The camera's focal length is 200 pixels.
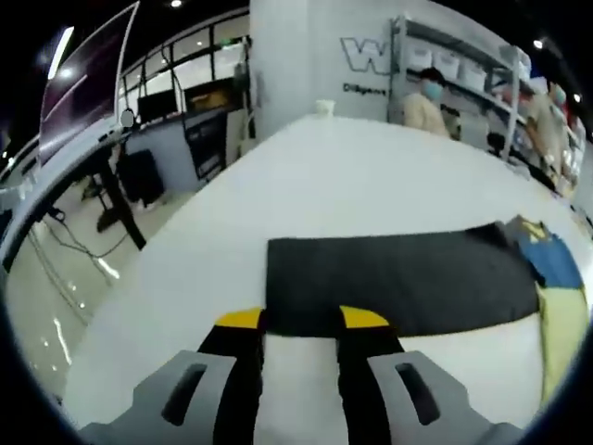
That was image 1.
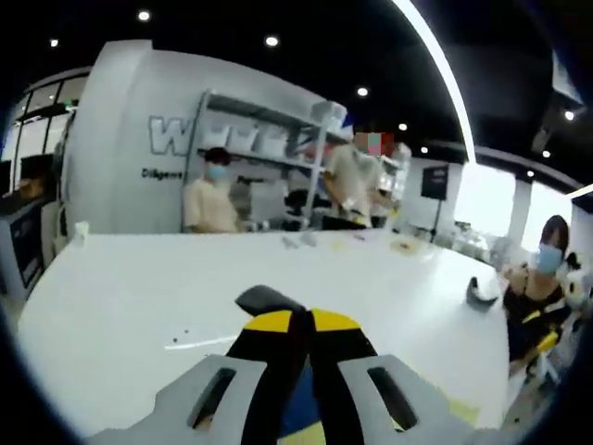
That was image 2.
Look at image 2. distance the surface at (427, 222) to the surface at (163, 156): 531 centimeters
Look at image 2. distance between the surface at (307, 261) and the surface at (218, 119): 226 centimeters
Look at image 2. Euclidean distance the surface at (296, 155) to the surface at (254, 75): 144 centimeters
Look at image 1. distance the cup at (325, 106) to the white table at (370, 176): 51 centimeters
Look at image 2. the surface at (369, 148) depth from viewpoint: 145 centimeters
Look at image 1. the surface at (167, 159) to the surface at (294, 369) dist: 212 centimeters
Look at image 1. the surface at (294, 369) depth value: 10 centimeters
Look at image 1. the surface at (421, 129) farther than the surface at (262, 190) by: 85 centimeters
